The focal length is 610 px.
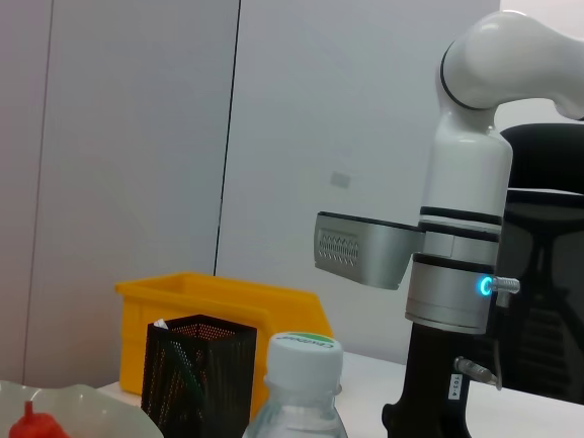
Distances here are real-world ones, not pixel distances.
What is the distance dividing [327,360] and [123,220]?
57.0cm

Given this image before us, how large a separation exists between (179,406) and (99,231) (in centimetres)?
28.7

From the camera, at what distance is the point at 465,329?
15.63 inches

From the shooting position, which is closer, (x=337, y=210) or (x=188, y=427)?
(x=188, y=427)

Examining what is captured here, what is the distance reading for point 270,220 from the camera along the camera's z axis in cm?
97.6

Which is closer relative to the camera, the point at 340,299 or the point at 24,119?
the point at 24,119

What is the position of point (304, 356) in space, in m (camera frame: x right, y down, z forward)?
(0.005, 0.055, 0.244)

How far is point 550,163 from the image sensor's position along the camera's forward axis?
169.6cm

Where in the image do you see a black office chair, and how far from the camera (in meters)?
(561, 281), 1.635 meters

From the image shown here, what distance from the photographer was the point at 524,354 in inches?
64.18

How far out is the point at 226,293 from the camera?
0.74 metres

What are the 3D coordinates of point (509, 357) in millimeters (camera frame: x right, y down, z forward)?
(575, 368, 1655)

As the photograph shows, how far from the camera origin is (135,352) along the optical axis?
654mm

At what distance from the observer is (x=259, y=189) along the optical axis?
980 mm

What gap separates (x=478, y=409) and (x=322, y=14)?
0.60m

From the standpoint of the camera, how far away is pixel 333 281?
0.95m

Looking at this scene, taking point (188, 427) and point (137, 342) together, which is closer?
point (188, 427)

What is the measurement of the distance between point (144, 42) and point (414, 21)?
15.44 inches
